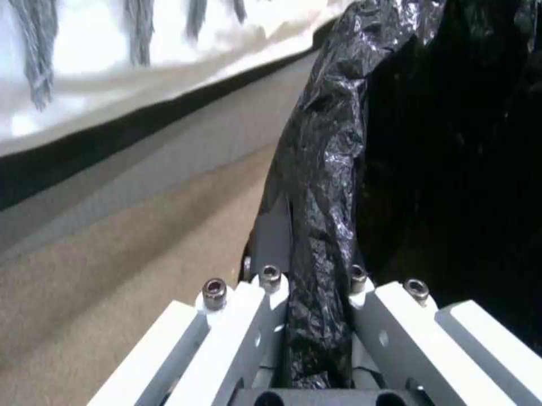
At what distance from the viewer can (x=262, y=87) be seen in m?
0.609

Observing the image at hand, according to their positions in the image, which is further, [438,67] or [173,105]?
[173,105]

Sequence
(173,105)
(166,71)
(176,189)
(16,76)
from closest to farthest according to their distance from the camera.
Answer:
(16,76)
(166,71)
(173,105)
(176,189)

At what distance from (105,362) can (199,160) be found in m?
0.336

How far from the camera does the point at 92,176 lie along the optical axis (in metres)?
0.477

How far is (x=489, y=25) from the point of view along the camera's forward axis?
15.3 cm

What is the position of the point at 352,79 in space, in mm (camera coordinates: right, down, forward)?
(35, -42, 122)

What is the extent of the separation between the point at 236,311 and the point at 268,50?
389 millimetres

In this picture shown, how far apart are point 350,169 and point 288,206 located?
28mm

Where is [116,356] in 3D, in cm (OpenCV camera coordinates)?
(-24.8, 17.9, 43.3)

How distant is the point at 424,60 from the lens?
0.146 metres

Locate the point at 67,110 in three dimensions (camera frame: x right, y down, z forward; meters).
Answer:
(-0.191, -0.066, 0.254)

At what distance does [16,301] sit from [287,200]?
53.3 centimetres

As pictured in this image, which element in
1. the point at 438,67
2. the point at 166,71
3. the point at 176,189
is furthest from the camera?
the point at 176,189

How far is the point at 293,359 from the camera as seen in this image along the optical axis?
89mm

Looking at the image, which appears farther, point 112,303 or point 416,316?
point 112,303

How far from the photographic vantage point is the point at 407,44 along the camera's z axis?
134 millimetres

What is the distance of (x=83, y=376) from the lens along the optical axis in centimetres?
40.9

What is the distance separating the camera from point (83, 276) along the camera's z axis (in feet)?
1.572

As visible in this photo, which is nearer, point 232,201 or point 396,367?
point 396,367

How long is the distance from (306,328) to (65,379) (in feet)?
1.550

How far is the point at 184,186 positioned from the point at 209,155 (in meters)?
0.078

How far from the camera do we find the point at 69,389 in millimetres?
397
